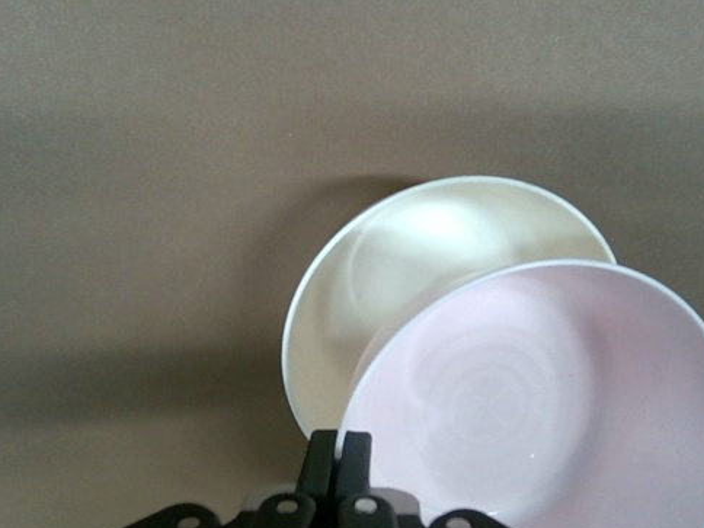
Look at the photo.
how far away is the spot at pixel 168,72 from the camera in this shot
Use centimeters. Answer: About 18.9cm from the camera.
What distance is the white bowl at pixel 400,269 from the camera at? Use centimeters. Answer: The camera is 21.0cm from the white bowl at pixel 400,269.
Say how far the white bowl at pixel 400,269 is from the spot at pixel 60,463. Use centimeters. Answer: I'd say 15.6cm.
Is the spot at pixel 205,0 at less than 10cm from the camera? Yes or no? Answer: No.
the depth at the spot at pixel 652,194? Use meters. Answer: Estimated at 0.220m.
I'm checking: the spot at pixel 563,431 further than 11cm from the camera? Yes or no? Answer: Yes.
